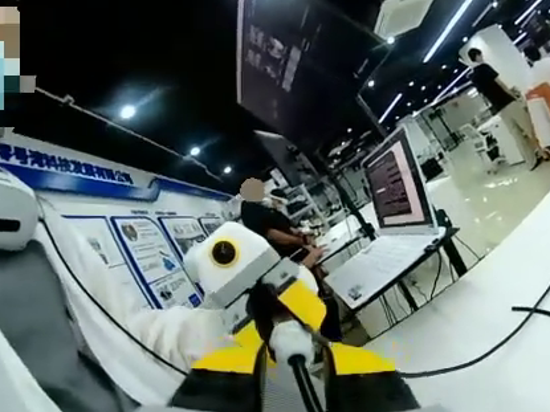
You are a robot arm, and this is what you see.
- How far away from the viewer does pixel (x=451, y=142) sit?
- about 448.9 cm
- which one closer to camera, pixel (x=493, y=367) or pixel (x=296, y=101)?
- pixel (x=493, y=367)
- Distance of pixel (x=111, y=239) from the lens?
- about 194.4 cm
